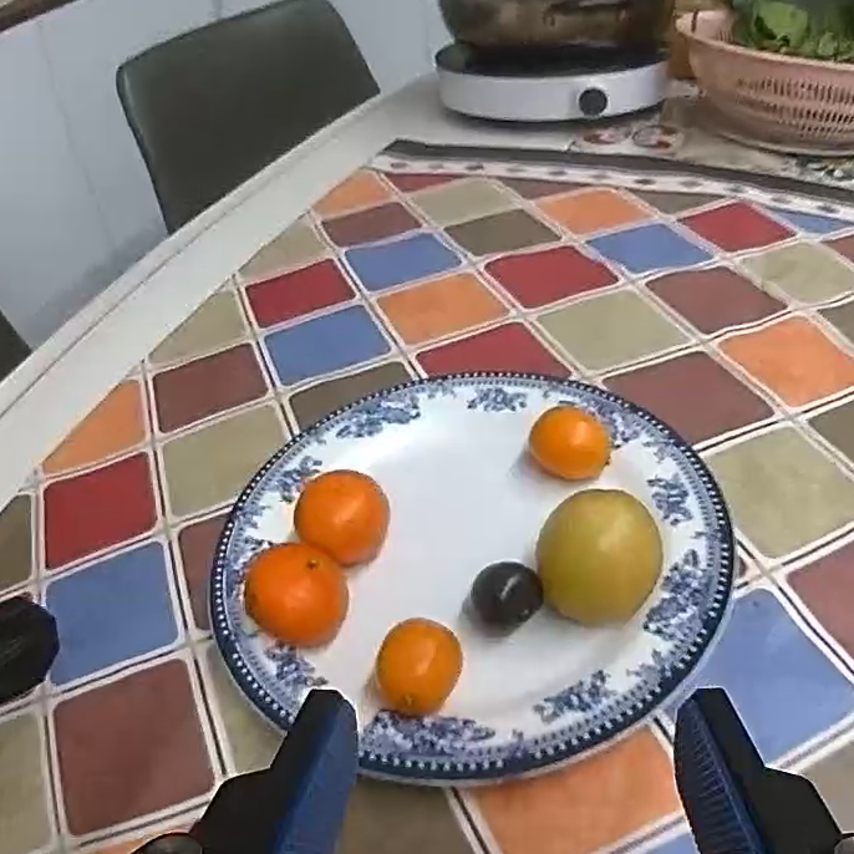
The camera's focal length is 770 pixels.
### Which would take fewer copies to span the length of a table: the blue-rimmed white plate at pixel <542, 691> or the green fruit at pixel <598, 545>?
the blue-rimmed white plate

### If a claw at its widest opening fit the blue-rimmed white plate at pixel <542, 691> with no room to spare, could it pick up the green fruit at pixel <598, 545>?
yes

